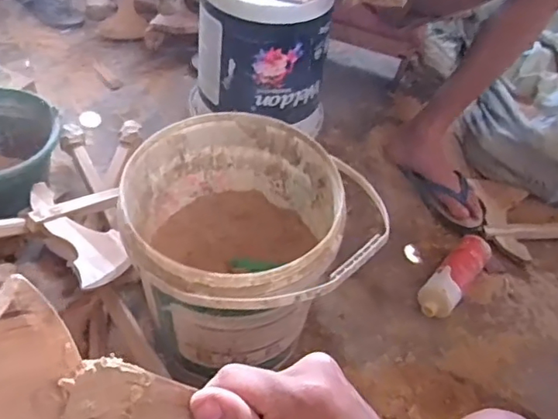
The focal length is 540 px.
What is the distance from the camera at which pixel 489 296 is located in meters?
1.05

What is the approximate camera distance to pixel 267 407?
266 mm

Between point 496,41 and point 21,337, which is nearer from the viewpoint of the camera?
point 21,337

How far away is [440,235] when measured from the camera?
1.14 m

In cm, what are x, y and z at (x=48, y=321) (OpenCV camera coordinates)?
(-9.6, 4.7, 22.7)

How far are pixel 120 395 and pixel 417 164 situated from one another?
1063mm

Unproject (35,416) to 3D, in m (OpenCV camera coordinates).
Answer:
(-0.101, 0.085, 0.225)

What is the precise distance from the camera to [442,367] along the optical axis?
947mm

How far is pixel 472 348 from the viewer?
966 millimetres

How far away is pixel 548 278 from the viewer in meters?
1.09

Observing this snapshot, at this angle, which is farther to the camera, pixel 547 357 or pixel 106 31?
pixel 106 31

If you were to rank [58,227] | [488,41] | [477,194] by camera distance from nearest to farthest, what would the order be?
1. [58,227]
2. [488,41]
3. [477,194]

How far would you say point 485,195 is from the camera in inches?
47.31

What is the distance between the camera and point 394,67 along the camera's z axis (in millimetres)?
1436

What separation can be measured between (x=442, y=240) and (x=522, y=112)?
1.155 feet

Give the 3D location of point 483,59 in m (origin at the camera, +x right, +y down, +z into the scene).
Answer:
(0.403, -0.296, 1.073)

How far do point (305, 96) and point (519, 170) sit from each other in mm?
506

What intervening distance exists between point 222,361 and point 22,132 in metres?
0.65

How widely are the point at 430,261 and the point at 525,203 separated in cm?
29.2

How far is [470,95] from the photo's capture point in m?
1.10

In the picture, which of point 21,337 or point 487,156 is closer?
point 21,337

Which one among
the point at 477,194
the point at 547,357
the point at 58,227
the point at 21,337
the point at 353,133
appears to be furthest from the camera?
the point at 353,133

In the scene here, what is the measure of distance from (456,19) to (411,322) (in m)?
0.89
